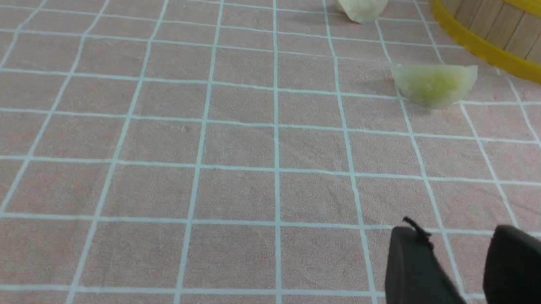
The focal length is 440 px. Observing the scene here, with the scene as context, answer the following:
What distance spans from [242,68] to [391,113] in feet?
0.386

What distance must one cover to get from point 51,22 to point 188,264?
24.6 cm

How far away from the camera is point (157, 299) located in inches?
8.24

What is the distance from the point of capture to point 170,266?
221 mm

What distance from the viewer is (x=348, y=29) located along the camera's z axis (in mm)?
391

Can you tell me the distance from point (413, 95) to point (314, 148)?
0.103 meters

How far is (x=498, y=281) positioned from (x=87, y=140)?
9.46 inches

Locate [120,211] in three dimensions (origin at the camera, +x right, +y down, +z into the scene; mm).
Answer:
(-81, 32, 240)

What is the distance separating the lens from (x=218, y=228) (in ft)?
0.781

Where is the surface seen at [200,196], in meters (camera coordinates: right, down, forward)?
(-0.040, 0.025, 0.251)

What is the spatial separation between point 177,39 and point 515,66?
281 millimetres

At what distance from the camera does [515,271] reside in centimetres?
9.8

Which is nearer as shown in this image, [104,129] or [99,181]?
[99,181]

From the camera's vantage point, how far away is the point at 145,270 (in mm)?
219

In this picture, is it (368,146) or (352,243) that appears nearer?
(352,243)

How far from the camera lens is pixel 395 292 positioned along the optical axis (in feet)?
0.335

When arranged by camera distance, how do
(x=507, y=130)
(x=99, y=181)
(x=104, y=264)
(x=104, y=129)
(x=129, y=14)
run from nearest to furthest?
(x=104, y=264) → (x=99, y=181) → (x=104, y=129) → (x=507, y=130) → (x=129, y=14)

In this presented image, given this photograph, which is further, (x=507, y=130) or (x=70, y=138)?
(x=507, y=130)

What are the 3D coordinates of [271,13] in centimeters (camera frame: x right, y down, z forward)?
(0.1, -12.5, 39.6)

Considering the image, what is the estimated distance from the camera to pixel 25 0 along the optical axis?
1.221ft

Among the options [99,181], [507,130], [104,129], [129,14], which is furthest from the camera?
[129,14]

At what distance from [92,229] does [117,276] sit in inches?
1.24

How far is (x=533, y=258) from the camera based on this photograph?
0.316 ft
